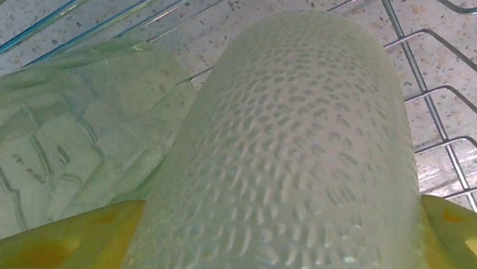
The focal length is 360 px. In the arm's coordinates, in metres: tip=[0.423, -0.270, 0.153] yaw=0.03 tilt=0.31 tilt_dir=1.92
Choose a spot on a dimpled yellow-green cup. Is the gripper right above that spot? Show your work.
Dimpled yellow-green cup: at (286, 146)
Spot straight below the gripper: (295, 105)
Error right in the picture ≈ 0.005 m (as if seen from straight overhead; perspective puts the point's pixel left of the landing spot)
Error up in the picture ≈ 0.027 m (as if seen from straight overhead; perspective puts the point's pixel below the landing spot)
Picture right, in the arm's axes = (cos(yaw), sin(yaw)) = (cos(0.03), sin(0.03)) = (1.000, 0.030)
Picture up, in the arm's axes = (-sin(yaw), cos(yaw)) = (-0.030, 1.000)
Move = error right × picture right + error up × picture up = 0.005 × (1.000, 0.030) + 0.027 × (-0.030, 1.000) = (0.004, 0.027) m
Target = tip + move = (0.423, -0.270) + (0.004, 0.027) = (0.427, -0.243) m
Length of the move = √(0.004² + 0.027²) = 0.027 m
Lined up (within 0.02 m)? 0.027 ≥ 0.02, so no
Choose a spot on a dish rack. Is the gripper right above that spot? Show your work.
Dish rack: at (405, 65)
Spot straight below the gripper: (295, 105)
Error right in the picture ≈ 0.065 m
Error up in the picture ≈ 0.026 m
Picture right, in the arm's axes = (cos(yaw), sin(yaw)) = (cos(0.03), sin(0.03)) = (1.000, 0.030)
Picture up, in the arm's axes = (-sin(yaw), cos(yaw)) = (-0.030, 1.000)
Move = error right × picture right + error up × picture up = 0.065 × (1.000, 0.030) + 0.026 × (-0.030, 1.000) = (0.064, 0.028) m
Target = tip + move = (0.423, -0.270) + (0.064, 0.028) = (0.487, -0.242) m
Length of the move = √(0.064² + 0.028²) = 0.070 m
Lined up (within 0.02 m)? 0.070 ≥ 0.02, so no
